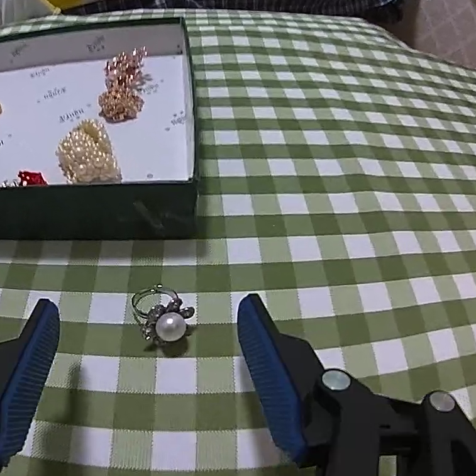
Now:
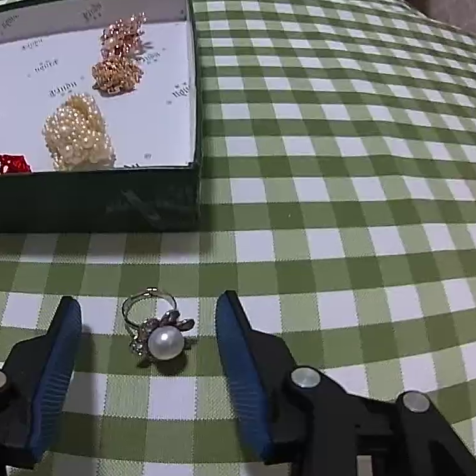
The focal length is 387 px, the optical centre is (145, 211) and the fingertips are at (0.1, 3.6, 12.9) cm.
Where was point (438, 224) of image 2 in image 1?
[406, 231]
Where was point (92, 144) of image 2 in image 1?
[102, 164]
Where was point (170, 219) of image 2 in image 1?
[171, 228]
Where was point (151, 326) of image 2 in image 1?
[158, 312]
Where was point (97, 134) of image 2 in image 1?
[107, 155]
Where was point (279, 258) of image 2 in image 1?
[265, 261]
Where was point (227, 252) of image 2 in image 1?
[220, 256]
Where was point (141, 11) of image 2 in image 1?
[142, 45]
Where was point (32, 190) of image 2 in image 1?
[49, 201]
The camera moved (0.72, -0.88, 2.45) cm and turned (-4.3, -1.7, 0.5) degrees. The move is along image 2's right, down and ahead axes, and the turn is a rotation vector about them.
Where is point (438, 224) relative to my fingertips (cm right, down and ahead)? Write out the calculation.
Match in image 1: (406, 231)
Lens distortion: significant, but it mostly cancels in the depth
With the camera's turn undone = (406, 231) rotated by (4.3, 1.7, -0.5) degrees = (423, 200)
Shift in y = 200 - 224 = -24 px
Pixels from centre = 200 - 211 = -11 px
Depth = (focal length * move down - pixels from centre * move ahead) / shift = (387 * (-0.88) - (-11) * 2.45) / (-24) = (-340.56 - (-26.95)) / (-24) = -313.61 / (-24) = 13.1 cm
Right of the camera ≈ 12.6 cm
Down from the camera ≈ 0.5 cm
Offset = (right, down, depth) - fingertips = (12.6, 0.5, 13.1) - (0.1, 3.6, 12.9) = (12.5, -3.1, 0.2) cm
Between the fingers? no
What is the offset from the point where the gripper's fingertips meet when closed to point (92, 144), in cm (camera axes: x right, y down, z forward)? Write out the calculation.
Match in image 1: (102, 164)
Lens distortion: small
With the camera's turn undone = (102, 164) rotated by (4.3, 1.7, -0.5) degrees = (113, 135)
Shift in x = 113 - 92 = 21 px
Pixels from centre = 113 - 145 = -32 px
Depth = (focal length * move right - pixels from centre * move ahead) / shift = (387 * 0.72 - (-32) * 2.45) / 21 = (278.64 - (-78.4)) / 21 = 357.04 / 21 = 17.0 cm
Right of the camera = (x - centre x) * depth / focal length = (92 - 145) * 17.0 / 387 = -2.3 cm
Down from the camera = (y - centre y) * depth / focal length = (144 - 211) * 17.0 / 387 = -2.9 cm
Offset = (right, down, depth) - fingertips = (-2.3, -2.9, 17.0) - (0.1, 3.6, 12.9) = (-2.4, -6.5, 4.1) cm
Between the fingers? no
